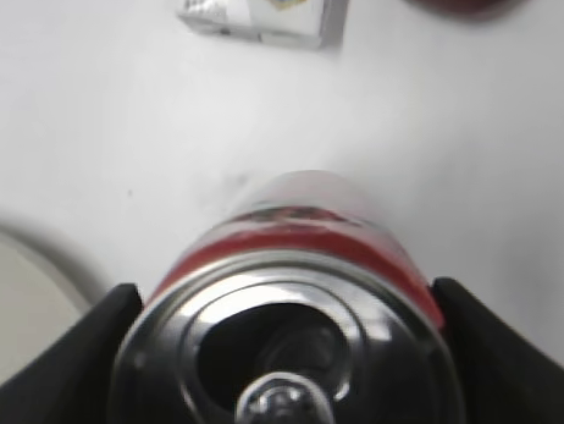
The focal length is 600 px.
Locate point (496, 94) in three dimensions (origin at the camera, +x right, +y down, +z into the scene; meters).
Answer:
(0.103, -0.056, 0.286)

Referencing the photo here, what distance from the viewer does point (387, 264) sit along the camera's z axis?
0.310ft

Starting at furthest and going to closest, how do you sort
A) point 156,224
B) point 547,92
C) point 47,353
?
point 156,224, point 547,92, point 47,353

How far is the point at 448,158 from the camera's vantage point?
0.961 feet

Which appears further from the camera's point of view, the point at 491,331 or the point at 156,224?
the point at 156,224

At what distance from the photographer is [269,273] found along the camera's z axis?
90 millimetres

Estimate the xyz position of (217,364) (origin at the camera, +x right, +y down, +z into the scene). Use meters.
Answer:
(-0.010, 0.023, 0.093)

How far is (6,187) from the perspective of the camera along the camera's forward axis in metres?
0.32

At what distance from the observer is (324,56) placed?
0.29 m

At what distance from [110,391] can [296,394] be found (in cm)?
2.9

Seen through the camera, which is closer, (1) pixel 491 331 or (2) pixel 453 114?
(1) pixel 491 331

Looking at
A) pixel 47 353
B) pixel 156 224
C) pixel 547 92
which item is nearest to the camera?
pixel 47 353

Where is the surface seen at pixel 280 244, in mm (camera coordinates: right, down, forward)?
(0, 5, 92)

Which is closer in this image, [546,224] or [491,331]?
[491,331]

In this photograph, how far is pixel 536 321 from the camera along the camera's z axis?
0.992 ft

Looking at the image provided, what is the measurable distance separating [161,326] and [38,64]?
0.25 m

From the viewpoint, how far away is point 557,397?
0.254 feet

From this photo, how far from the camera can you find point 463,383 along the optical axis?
0.10 m

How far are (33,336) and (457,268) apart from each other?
0.22 metres

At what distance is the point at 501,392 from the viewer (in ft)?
0.27

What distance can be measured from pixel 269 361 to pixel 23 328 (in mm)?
259

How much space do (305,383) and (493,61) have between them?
23.9cm

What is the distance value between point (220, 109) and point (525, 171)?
0.502 feet
